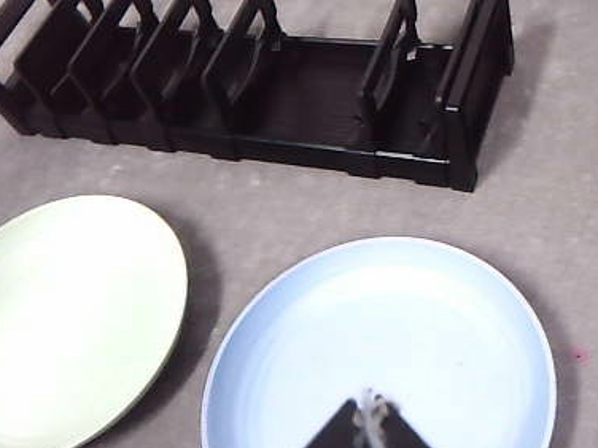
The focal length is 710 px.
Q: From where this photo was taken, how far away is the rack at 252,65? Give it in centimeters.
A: Approximately 56.2 cm.
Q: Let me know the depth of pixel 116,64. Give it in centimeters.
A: Approximately 60.1 cm.
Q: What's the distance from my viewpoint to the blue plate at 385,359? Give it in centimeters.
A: Approximately 42.4 cm.
